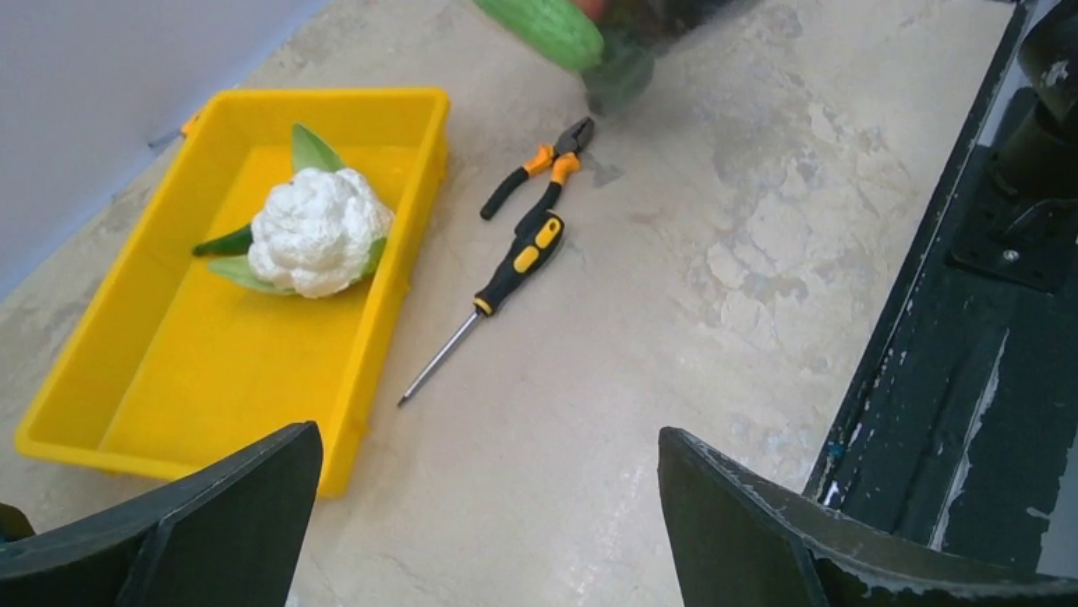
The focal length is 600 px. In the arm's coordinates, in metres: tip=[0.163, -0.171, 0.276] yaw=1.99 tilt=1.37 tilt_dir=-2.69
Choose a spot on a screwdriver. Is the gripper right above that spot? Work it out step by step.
Screwdriver: pixel (540, 229)
Going straight down, the gripper lands at: (575, 589)
Gap right in the picture ≈ -0.013 m
Gap up in the picture ≈ 0.271 m
Picture right, in the arm's axes = (cos(yaw), sin(yaw)) = (cos(1.99), sin(1.99)) = (-0.407, 0.913)
Picture up, in the arm's axes = (-sin(yaw), cos(yaw)) = (-0.913, -0.407)
Move = gap right × picture right + gap up × picture up = -0.013 × (-0.407, 0.913) + 0.271 × (-0.913, -0.407) = (-0.242, -0.122) m
New position = tip + move = (0.163, -0.171) + (-0.242, -0.122) = (-0.079, -0.293) m
Length of the move = √((-0.242)² + (-0.122)²) = 0.271 m
Lined up (within 0.02 m)? 0.271 ≥ 0.02, so no
